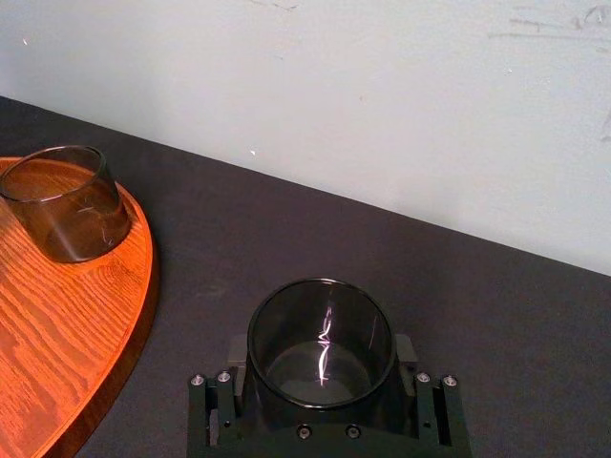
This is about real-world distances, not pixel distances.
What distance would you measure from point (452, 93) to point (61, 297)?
31.0 centimetres

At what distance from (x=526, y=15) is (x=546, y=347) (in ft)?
0.68

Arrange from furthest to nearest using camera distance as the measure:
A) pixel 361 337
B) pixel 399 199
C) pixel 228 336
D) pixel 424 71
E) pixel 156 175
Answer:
pixel 156 175
pixel 399 199
pixel 424 71
pixel 228 336
pixel 361 337

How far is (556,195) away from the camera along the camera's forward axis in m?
0.28

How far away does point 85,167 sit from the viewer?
29.1 centimetres

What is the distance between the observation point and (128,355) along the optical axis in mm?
220

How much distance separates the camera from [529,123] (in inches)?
10.21

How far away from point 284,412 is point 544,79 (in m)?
0.25

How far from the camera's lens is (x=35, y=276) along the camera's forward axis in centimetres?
27.1

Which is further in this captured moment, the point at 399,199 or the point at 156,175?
the point at 156,175

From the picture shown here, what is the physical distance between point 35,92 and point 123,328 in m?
0.41

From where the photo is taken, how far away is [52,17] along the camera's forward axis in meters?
0.39

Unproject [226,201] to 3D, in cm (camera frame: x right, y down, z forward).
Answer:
(-7.4, -3.1, 34.6)

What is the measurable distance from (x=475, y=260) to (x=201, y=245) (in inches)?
8.62

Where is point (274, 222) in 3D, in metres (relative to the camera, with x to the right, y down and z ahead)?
(-0.029, -0.010, 0.325)

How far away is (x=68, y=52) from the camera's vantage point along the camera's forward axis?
41.0 centimetres

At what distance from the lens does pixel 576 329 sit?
0.25 meters

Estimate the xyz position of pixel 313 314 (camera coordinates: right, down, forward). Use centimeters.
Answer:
(0.3, 4.3, 20.4)

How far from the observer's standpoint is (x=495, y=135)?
0.898 ft

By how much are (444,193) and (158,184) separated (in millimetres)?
266

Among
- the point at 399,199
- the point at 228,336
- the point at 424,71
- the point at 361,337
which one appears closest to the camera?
the point at 361,337

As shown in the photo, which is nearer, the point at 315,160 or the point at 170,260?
the point at 170,260
